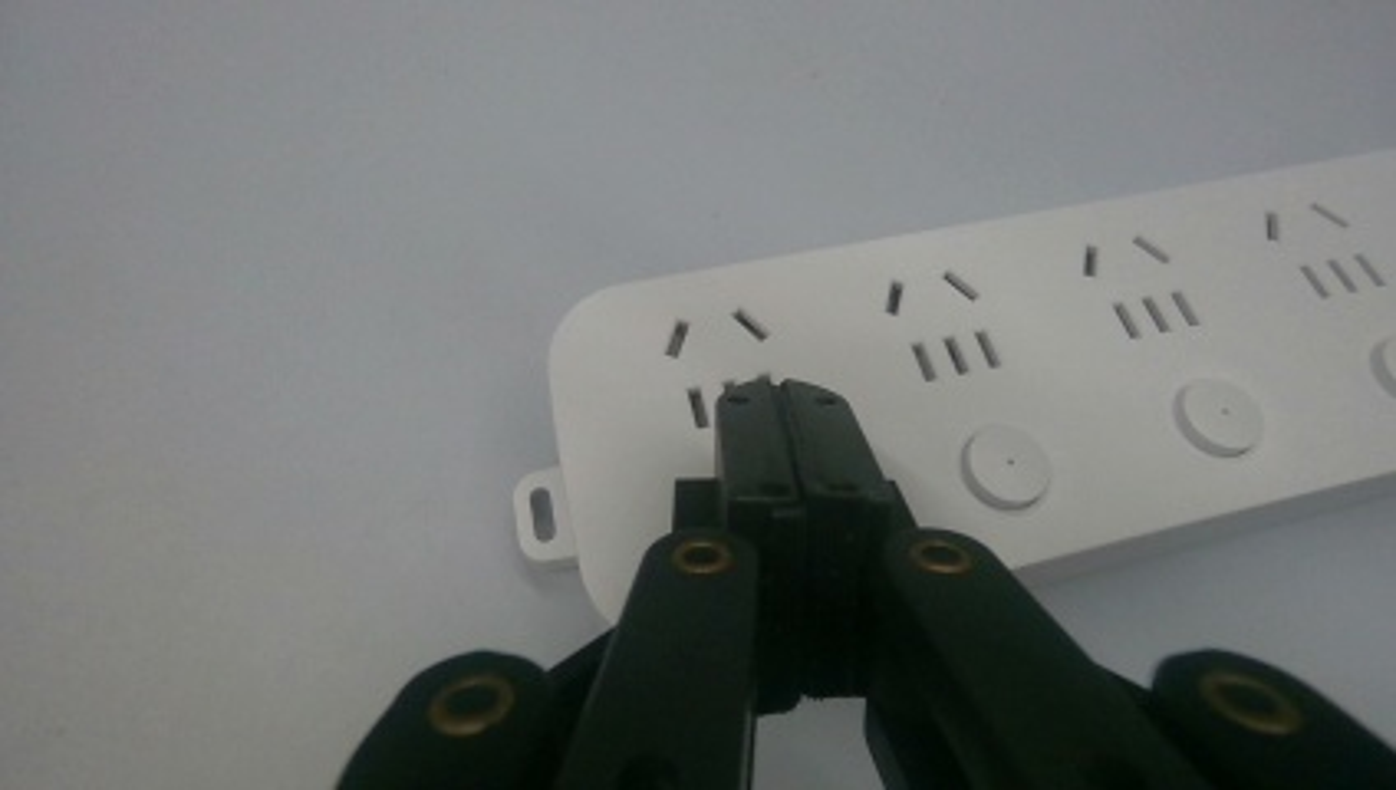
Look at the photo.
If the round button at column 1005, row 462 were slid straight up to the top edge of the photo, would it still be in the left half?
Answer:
no
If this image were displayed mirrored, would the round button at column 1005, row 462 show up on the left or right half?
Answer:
left
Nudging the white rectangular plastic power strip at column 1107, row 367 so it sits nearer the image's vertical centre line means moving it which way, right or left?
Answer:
left
